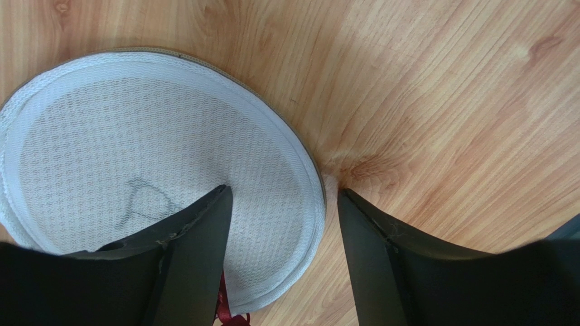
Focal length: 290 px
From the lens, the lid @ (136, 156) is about 14 centimetres away.
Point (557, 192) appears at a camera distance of 15 centimetres.
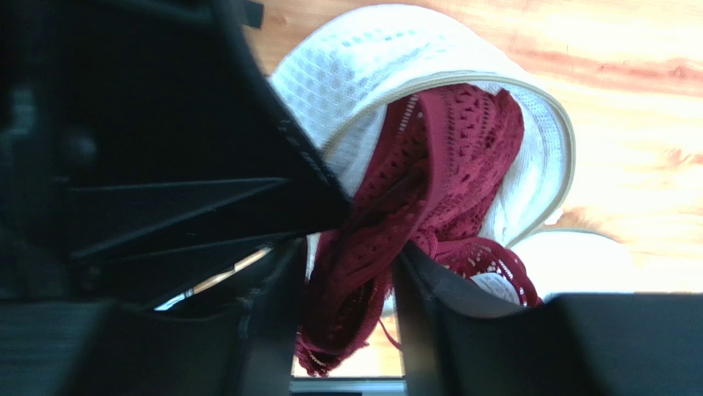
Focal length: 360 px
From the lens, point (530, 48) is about 22 centimetres away.
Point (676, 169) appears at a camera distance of 26 centimetres.
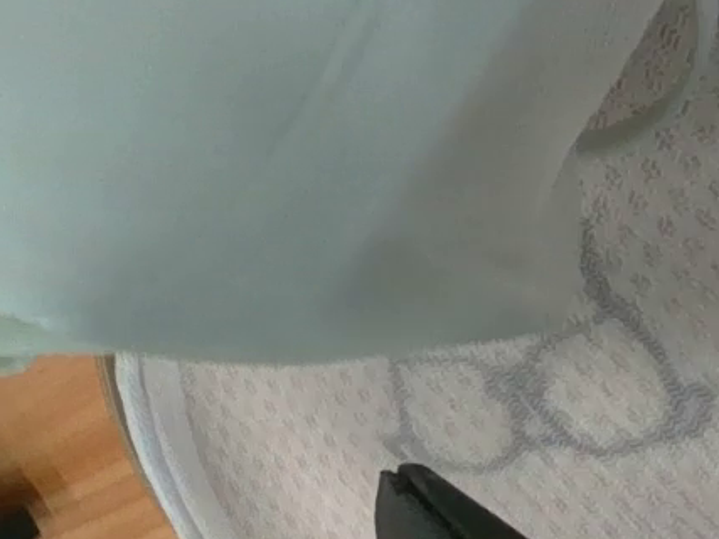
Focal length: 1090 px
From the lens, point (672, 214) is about 16 centimetres away.
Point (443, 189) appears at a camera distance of 12 centimetres.
